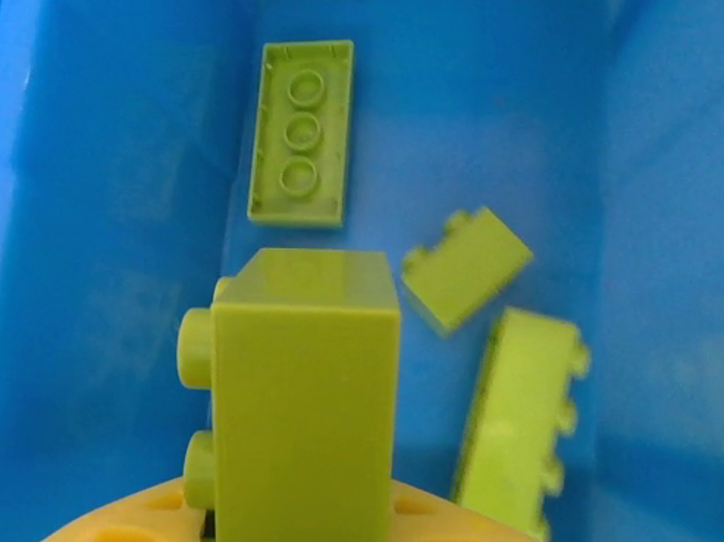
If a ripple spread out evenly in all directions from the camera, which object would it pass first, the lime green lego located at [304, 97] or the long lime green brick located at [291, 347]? the long lime green brick
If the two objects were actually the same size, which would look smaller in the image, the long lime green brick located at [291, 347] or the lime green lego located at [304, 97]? the lime green lego
